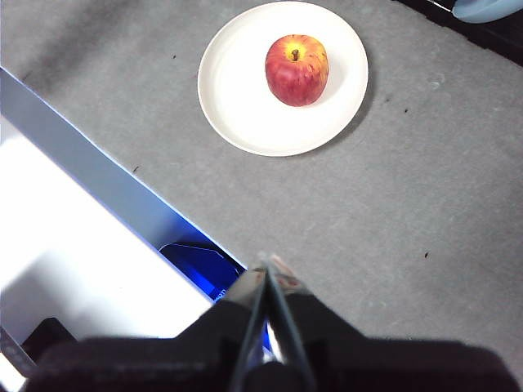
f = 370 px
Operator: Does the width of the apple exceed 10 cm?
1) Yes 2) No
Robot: 2) No
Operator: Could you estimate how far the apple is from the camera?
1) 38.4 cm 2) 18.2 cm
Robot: 1) 38.4 cm
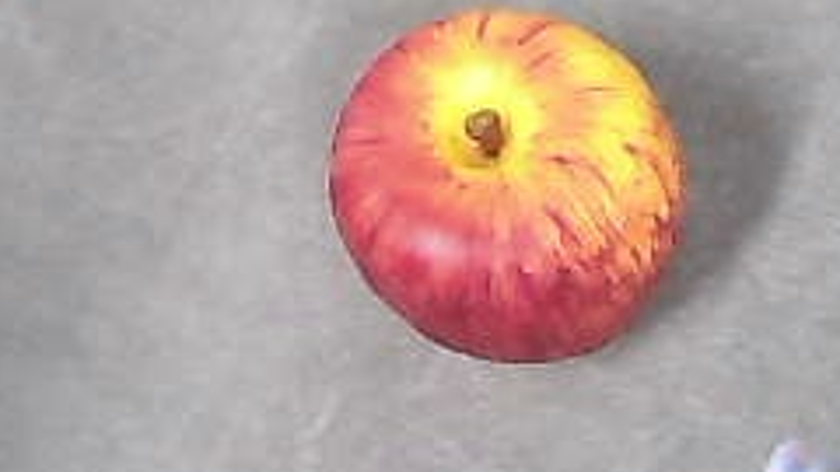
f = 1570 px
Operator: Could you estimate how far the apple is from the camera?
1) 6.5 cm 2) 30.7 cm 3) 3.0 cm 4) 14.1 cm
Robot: 2) 30.7 cm
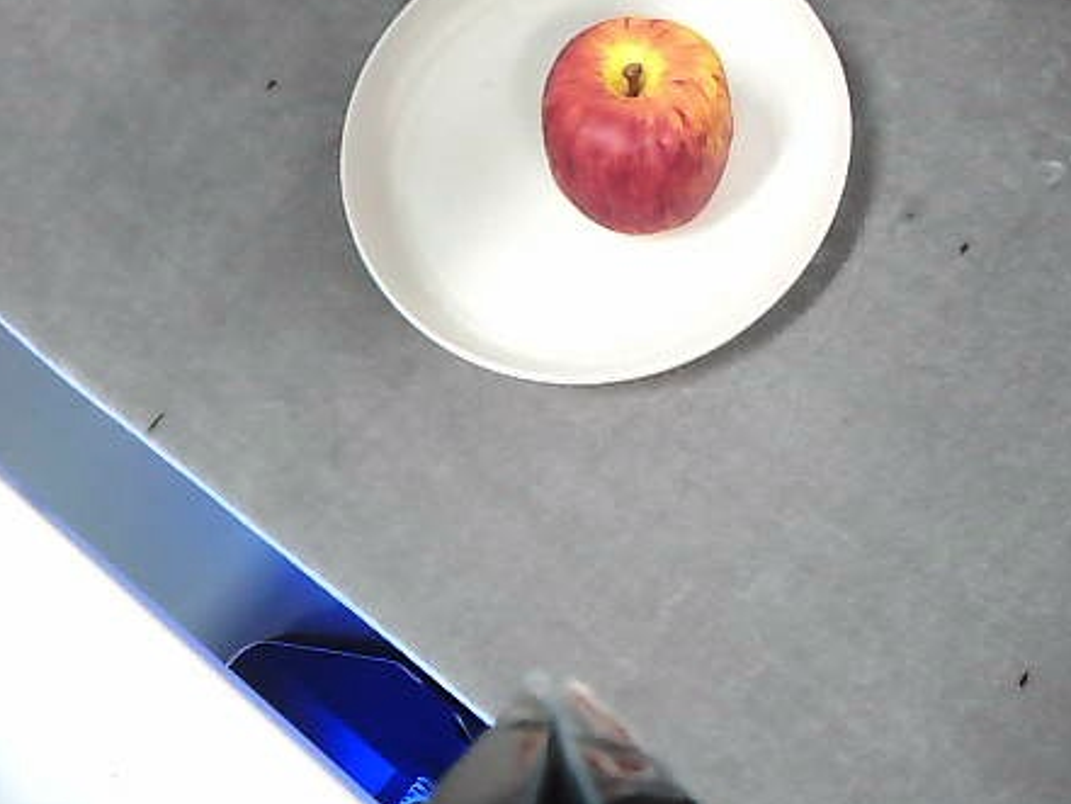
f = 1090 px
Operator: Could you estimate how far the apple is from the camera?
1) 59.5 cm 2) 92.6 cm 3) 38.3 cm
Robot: 3) 38.3 cm
